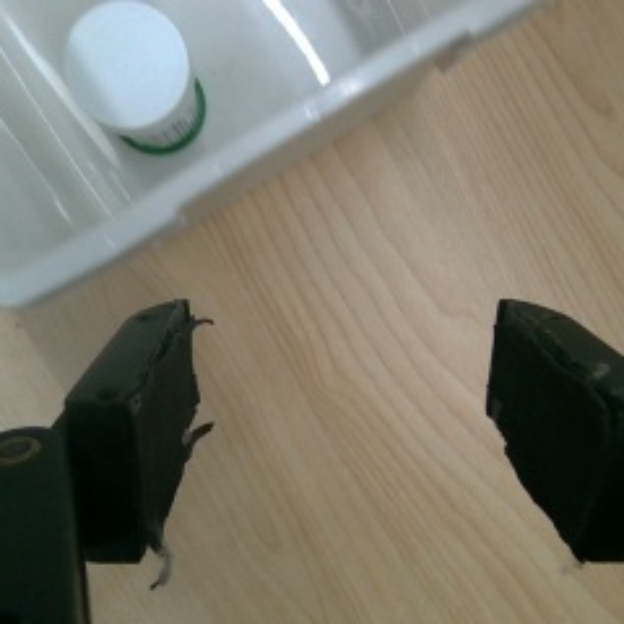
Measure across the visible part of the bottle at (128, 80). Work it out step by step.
True span ≈ 3.5 cm
Edges: (77, 98), (188, 61)
Span in pixels = √((188 − 77)² + (98 − 61)²) = 117 px
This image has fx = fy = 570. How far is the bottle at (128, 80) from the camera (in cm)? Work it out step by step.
Depth = focal length × true span / span in pixels = 570 × 3.5 / 117 = 17.1 cm
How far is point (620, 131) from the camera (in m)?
0.248
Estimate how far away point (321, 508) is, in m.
0.259
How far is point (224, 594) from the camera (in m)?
0.261
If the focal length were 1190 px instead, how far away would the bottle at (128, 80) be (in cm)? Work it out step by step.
Depth = focal length × true span / span in pixels = 1190 × 3.5 / 117 = 35.6 cm
